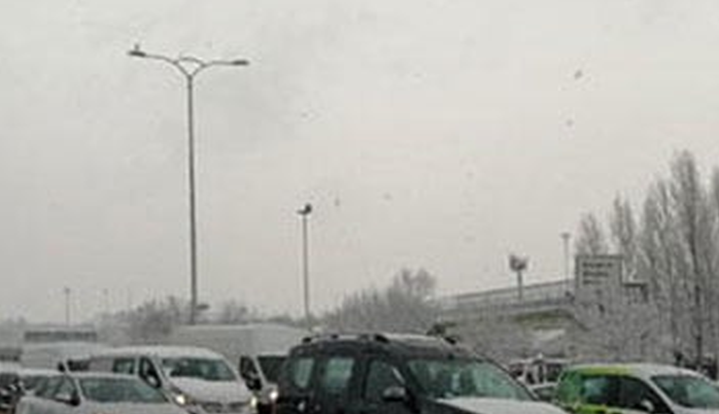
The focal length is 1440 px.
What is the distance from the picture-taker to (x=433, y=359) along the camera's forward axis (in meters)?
17.1

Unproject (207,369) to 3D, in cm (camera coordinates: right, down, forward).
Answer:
(-304, 325, 2878)

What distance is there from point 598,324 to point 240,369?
31.8 metres

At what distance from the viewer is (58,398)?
82.8 feet

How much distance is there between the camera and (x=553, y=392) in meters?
25.9

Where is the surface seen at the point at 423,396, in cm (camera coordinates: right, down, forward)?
(73, 216, 1637)

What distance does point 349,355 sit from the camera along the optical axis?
17663 millimetres

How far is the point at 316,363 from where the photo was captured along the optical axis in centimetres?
1823

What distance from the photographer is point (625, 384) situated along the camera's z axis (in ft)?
75.8

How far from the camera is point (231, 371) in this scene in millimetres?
29077

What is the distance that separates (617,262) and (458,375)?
4699cm

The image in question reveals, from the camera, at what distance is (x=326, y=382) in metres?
17.9

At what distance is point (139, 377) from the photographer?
26.8 metres

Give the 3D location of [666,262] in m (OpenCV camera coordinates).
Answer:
(13.14, 2.38, 61.48)
